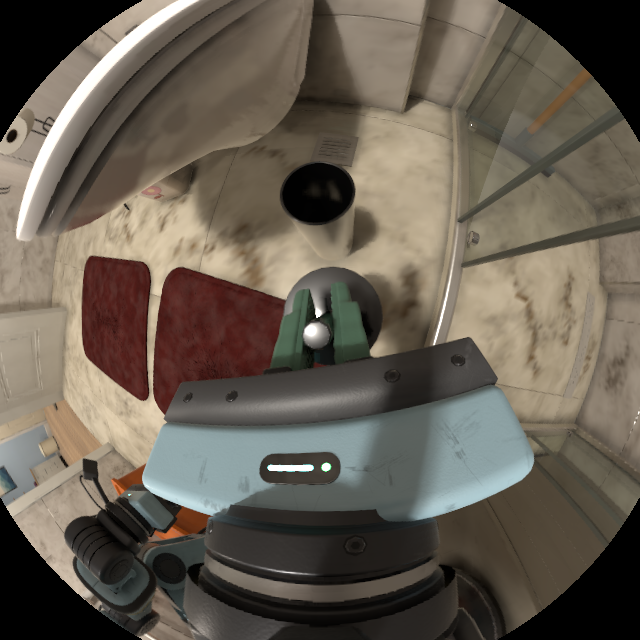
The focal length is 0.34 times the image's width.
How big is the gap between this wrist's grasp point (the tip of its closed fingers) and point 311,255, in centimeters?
33.0

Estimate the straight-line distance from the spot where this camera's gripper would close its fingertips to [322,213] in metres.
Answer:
0.290

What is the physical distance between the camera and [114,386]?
1.995ft

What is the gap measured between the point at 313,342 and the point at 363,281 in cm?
10.4

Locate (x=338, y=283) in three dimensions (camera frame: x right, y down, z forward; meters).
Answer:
(0.012, -0.024, 0.141)

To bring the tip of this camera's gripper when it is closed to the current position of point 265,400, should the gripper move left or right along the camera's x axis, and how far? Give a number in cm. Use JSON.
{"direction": "left", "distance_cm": 1.9}

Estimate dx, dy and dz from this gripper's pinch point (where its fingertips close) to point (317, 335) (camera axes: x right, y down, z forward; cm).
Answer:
(-0.4, 2.2, -5.5)

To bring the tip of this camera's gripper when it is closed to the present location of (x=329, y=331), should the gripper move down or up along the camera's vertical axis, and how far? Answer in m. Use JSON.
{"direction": "down", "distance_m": 0.020}

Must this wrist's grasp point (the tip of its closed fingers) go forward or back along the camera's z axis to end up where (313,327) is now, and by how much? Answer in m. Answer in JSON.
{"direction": "back", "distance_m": 0.055}

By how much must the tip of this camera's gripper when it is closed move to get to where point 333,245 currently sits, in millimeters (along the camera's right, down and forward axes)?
(18, -97, 168)

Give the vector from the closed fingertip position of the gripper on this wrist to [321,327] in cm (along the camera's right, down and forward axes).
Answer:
(-0.2, 1.8, -5.6)

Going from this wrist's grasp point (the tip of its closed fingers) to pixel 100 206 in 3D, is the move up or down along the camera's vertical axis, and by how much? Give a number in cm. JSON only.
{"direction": "up", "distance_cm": 9.1}

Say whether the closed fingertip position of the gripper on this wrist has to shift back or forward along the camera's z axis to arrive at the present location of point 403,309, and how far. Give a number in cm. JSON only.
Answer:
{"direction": "forward", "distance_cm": 29.2}

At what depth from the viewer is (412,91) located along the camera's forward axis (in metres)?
0.348

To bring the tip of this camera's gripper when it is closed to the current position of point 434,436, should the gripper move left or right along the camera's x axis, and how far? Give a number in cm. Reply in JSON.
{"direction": "right", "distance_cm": 2.3}

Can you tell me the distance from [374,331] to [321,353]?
5.0 cm

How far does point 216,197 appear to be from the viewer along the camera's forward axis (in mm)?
471

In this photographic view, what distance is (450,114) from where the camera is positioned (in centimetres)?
35.9

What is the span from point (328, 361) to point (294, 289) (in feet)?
0.231

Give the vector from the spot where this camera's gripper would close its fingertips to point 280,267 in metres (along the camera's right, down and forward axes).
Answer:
(-0.089, -0.100, 0.317)
